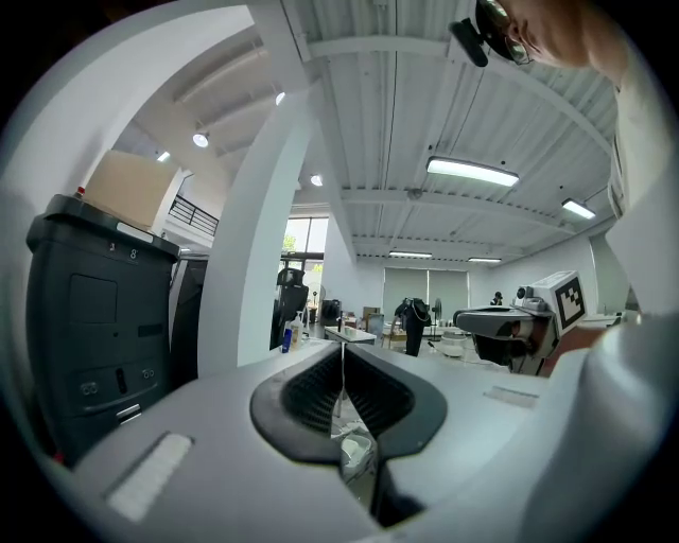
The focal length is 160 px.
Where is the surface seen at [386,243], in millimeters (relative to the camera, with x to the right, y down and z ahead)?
(1149, -626, 3920)

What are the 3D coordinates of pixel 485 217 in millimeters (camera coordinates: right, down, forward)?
(2784, -972, 2399)

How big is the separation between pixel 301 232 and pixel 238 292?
558.5 centimetres

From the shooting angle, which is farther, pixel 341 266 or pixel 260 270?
pixel 341 266

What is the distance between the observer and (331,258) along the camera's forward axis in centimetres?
538.9

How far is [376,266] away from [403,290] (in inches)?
45.31

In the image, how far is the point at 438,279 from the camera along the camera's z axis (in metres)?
4.649

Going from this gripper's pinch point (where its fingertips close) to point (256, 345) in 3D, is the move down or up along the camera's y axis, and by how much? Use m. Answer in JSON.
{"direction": "down", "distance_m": 0.247}

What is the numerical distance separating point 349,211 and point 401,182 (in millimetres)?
1118

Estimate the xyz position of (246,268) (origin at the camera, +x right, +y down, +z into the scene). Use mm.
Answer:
(-323, 2, 503)

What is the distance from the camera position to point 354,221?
3.247 meters

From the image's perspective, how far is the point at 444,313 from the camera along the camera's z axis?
445.6 cm

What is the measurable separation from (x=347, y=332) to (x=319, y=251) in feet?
13.267

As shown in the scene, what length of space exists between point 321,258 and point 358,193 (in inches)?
134.66

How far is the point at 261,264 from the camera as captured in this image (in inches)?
22.63

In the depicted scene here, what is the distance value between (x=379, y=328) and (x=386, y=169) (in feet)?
13.258

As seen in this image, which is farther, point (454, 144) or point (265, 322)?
point (454, 144)

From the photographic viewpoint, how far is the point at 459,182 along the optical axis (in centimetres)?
179.2

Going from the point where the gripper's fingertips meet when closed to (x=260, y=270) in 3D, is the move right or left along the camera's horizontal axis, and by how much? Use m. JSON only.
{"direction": "left", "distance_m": 0.315}

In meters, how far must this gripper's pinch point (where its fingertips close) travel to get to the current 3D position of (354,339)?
1.750

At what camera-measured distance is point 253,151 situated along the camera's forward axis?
25.53 inches

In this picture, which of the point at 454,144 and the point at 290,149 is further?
the point at 454,144

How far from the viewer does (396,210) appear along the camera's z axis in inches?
107.82

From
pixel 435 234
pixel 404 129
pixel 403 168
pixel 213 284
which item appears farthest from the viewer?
pixel 435 234

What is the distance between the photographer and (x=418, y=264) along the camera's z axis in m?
4.829

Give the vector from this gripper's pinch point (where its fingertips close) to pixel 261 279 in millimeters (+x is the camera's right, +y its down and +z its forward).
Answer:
(-314, -10, 470)

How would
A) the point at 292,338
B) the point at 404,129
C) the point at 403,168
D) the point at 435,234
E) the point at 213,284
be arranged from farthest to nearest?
the point at 435,234 → the point at 403,168 → the point at 404,129 → the point at 292,338 → the point at 213,284
